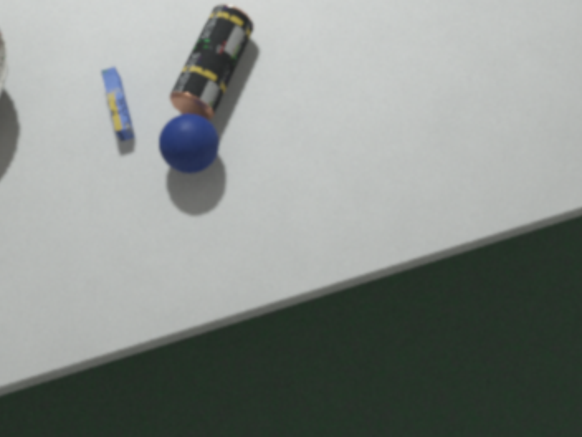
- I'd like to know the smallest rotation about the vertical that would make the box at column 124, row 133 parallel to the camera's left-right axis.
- About 73°.
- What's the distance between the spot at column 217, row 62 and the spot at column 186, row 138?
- About 10.7 cm.
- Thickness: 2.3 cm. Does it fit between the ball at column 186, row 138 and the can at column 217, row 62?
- No.
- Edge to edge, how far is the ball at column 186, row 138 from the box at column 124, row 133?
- About 4.3 cm.
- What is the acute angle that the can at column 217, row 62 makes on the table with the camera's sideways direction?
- About 70°.
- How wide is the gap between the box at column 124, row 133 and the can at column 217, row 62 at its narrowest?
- About 5.0 cm.
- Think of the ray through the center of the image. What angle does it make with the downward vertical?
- About 21°.
